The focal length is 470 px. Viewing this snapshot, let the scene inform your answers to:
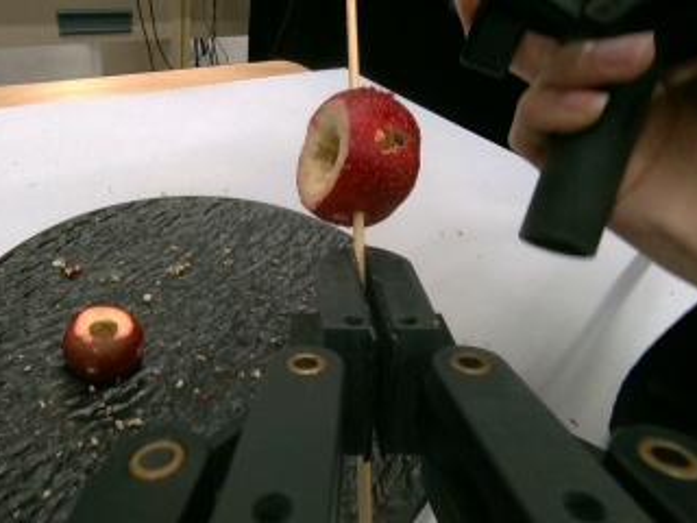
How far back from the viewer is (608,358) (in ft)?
0.91

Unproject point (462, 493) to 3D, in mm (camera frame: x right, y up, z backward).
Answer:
(16, -32, -66)

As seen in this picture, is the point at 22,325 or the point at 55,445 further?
the point at 22,325

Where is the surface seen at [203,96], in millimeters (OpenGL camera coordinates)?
(-140, 158, -444)

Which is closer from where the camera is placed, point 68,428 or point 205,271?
point 68,428

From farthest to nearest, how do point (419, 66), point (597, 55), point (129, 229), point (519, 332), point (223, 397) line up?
point (419, 66) → point (519, 332) → point (129, 229) → point (223, 397) → point (597, 55)

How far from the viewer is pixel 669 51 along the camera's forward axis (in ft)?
0.51

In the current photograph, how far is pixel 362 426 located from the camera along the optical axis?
0.259ft

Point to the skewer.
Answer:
(351, 42)

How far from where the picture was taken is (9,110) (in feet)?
1.14

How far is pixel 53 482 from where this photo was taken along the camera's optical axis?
14.3cm

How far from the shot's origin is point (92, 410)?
0.17 meters

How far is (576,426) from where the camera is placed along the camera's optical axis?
0.766ft

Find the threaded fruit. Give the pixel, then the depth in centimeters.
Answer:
(358, 155), 8.5 centimeters

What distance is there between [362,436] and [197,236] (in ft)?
0.66

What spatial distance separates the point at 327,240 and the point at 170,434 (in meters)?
0.21

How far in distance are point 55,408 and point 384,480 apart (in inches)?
4.80

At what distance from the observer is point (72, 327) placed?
0.572 feet

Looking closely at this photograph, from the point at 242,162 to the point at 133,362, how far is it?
21.3cm
